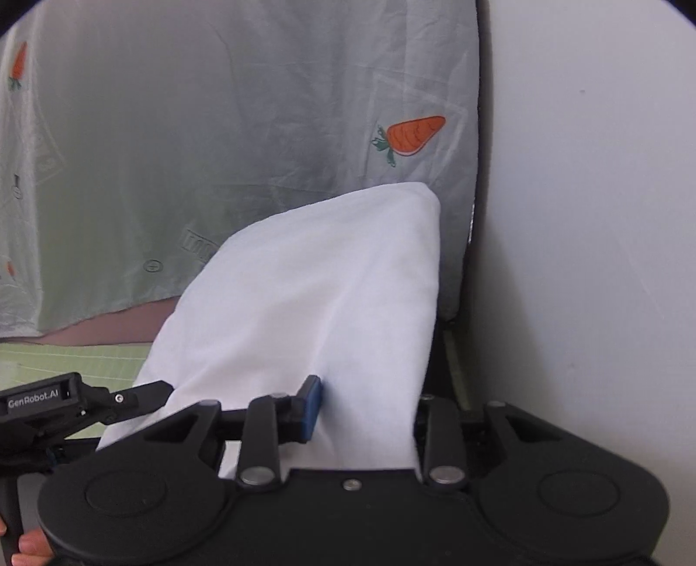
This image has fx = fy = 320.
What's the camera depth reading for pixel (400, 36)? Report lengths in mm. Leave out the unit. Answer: 208
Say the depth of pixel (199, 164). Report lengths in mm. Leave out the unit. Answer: 343
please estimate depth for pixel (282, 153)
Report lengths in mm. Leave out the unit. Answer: 337
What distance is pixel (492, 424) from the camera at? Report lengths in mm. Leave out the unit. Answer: 73
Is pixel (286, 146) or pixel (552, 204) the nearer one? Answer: pixel (552, 204)
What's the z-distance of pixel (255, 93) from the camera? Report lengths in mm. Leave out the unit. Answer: 281
